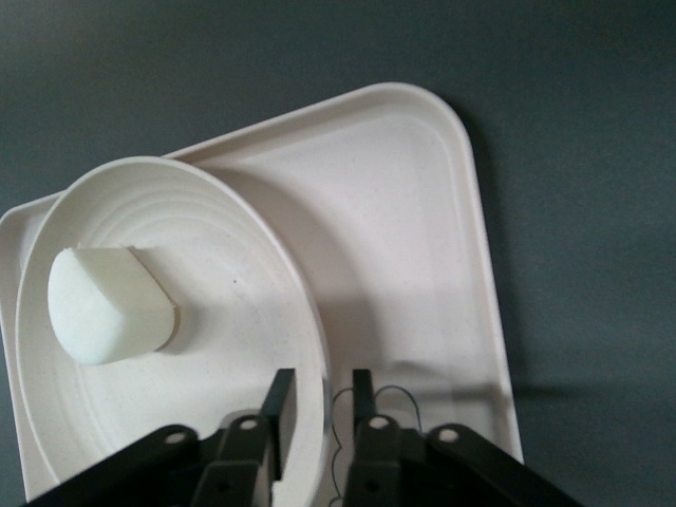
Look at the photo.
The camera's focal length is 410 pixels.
**I'm wondering how far pixel 123,188 is from pixel 479,127. Report lengths in metres. Roughly is fine. Tell me briefly.**
Pixel 123,188 lies at a distance from pixel 479,127 of about 0.17 m.

**What's the depth of pixel 363,447 in this frame in metres? Roughly is fine. Tell me briefly.**
From the lens, pixel 363,447 is about 0.11 m away.

**How far would I have to move to get from pixel 179,97 to pixel 193,34 in a straight line in metres? Roughly is fine. Tell me briefly.**
Measured in 3D, the distance from pixel 179,97 to pixel 193,34 is 0.03 m.

**Depth reading at pixel 179,97 in metres? Roughly is fine. Tell me briefly.**
The camera sees pixel 179,97 at a depth of 0.21 m.

**I need the actual distance from pixel 363,447 to pixel 512,216, not the on-screen one. Report lengths in metres. Roughly is fine. Tell me briefly.**
Pixel 512,216 lies at a distance from pixel 363,447 of about 0.10 m.

